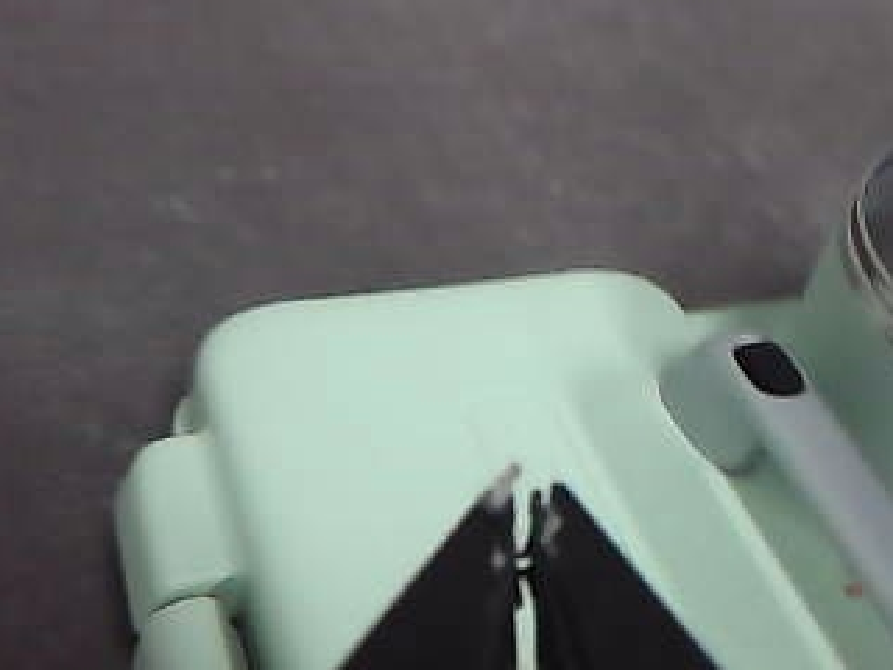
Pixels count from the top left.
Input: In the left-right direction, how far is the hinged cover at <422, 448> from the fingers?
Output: left: 30 mm
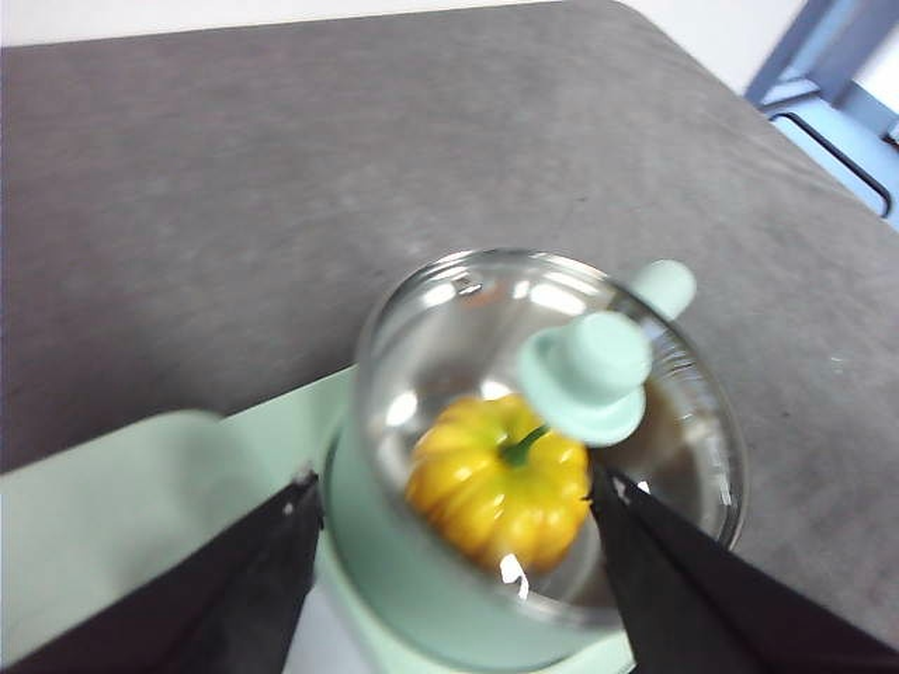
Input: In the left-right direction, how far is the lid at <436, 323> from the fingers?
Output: left: 11 mm
